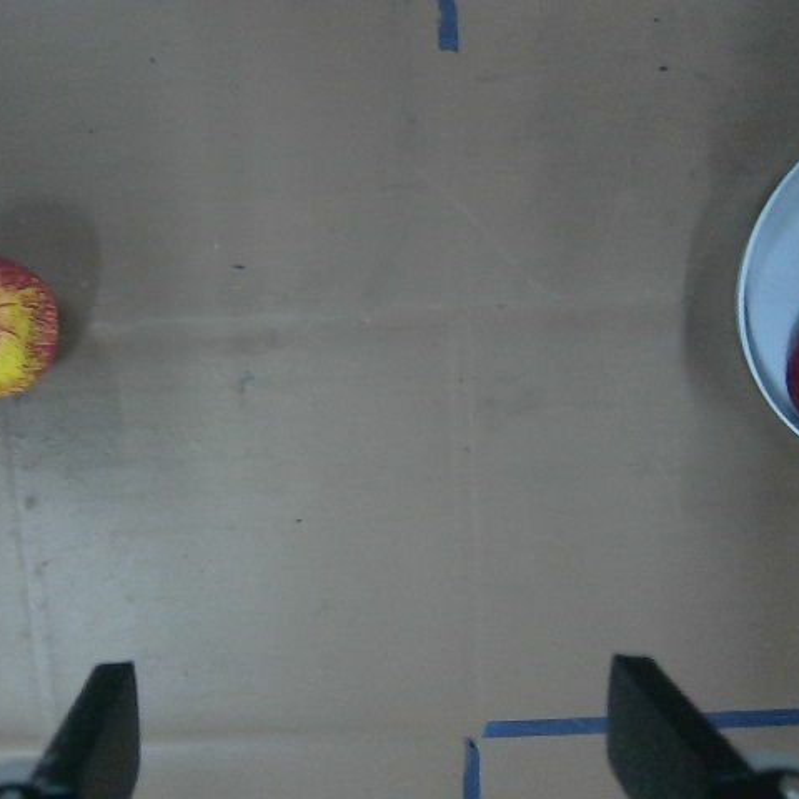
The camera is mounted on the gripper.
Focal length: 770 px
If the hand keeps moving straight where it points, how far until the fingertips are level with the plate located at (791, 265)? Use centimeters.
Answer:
24.6 centimeters.
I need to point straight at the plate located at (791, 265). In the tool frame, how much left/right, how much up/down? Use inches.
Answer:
Right: 9.2 inches, up: 4.1 inches.
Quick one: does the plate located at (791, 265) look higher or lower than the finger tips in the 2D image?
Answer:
Higher.
